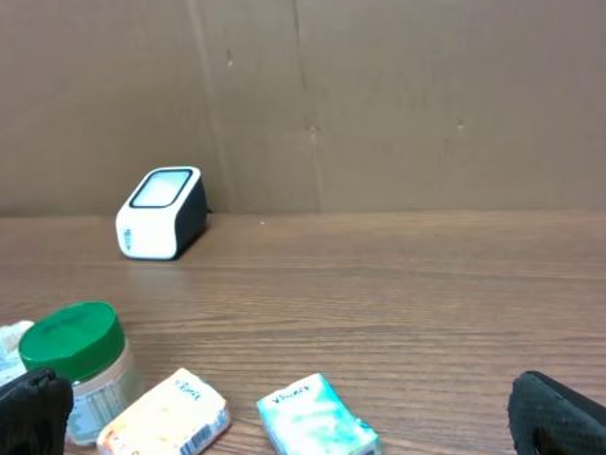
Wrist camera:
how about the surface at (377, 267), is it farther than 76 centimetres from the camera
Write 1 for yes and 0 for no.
0
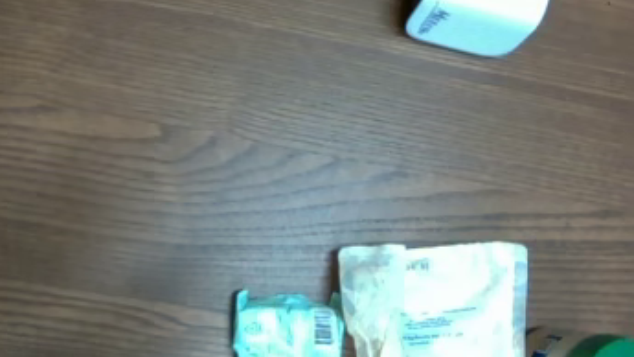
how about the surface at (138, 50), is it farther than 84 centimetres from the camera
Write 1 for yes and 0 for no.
0
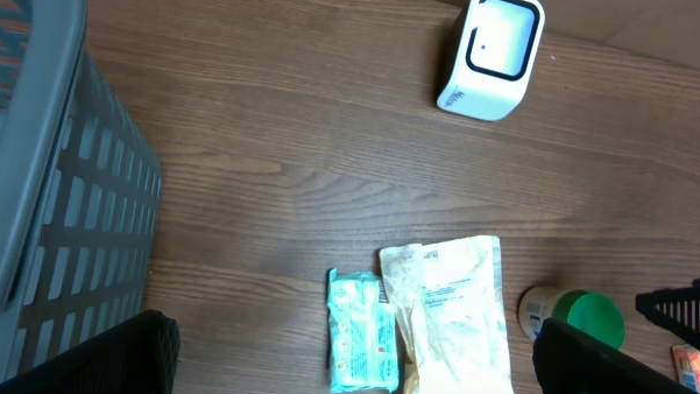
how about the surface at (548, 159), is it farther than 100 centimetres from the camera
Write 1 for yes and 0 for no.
0
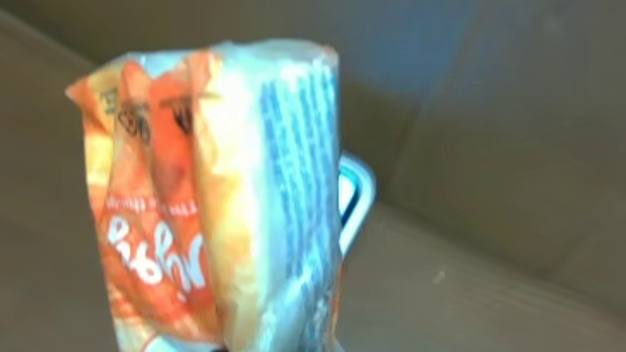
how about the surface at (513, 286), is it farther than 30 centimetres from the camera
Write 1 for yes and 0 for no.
1
